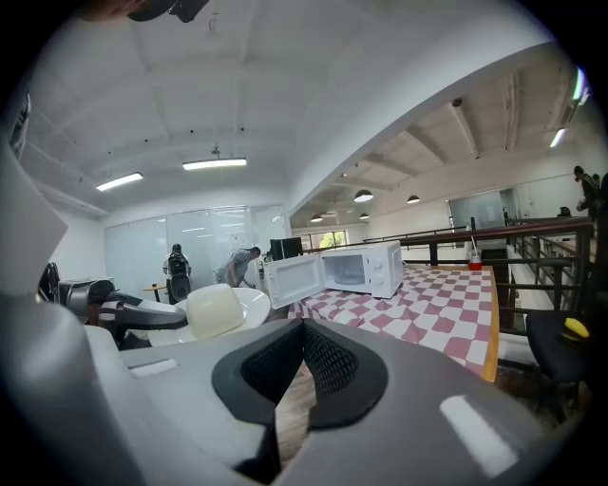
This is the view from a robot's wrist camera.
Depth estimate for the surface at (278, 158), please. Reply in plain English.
11.8 feet from the camera.
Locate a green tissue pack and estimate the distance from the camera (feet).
There isn't a green tissue pack in this view.
